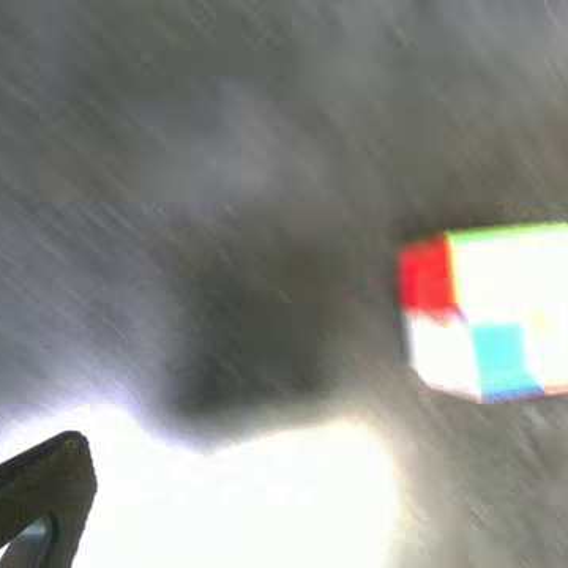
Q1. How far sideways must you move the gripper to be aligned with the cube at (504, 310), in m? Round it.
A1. 0.05 metres right, more or less.

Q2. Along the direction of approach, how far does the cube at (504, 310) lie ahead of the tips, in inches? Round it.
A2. 3 inches.

